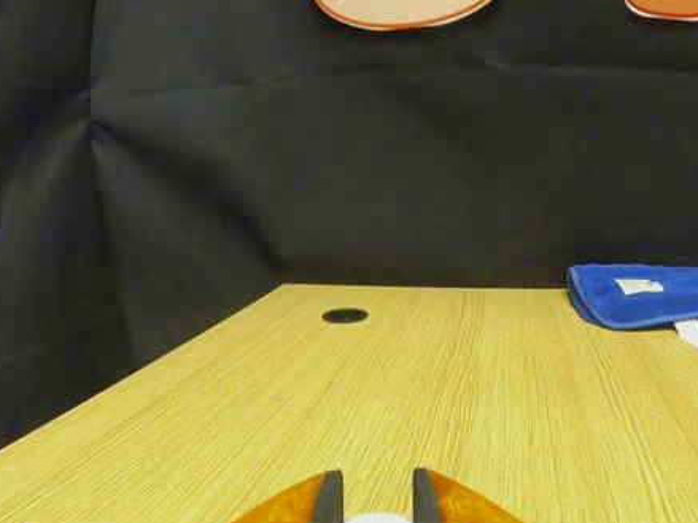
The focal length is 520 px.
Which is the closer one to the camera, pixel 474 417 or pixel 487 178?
pixel 474 417

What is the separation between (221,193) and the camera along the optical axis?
0.710 metres

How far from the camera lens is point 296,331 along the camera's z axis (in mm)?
548

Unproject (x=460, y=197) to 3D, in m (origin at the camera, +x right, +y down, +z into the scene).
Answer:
(0.141, -0.092, 0.629)

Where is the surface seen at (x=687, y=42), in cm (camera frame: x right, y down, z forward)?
(40.5, -30.3, 45.9)

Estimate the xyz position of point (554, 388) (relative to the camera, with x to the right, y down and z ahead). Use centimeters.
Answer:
(16.2, 11.5, 36.8)

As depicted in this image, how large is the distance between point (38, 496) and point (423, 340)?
384mm

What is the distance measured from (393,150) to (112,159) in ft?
1.367

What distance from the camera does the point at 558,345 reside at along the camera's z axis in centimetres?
46.1

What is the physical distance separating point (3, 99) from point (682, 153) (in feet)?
2.795

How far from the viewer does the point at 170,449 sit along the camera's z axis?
0.966 ft

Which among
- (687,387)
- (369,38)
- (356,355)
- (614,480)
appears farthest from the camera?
(369,38)

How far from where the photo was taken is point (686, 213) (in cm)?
53.5

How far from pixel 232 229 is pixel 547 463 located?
22.90 inches

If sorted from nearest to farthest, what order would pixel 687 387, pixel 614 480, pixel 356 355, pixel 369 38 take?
pixel 614 480, pixel 687 387, pixel 356 355, pixel 369 38

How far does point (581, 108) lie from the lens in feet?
1.774

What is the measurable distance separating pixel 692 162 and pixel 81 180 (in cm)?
82.0

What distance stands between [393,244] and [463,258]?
96 mm

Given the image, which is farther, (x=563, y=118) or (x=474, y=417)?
(x=563, y=118)

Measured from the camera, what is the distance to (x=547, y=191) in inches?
23.30

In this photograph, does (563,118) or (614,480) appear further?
(563,118)

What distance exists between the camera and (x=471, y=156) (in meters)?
0.604

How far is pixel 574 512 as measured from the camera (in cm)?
21.3
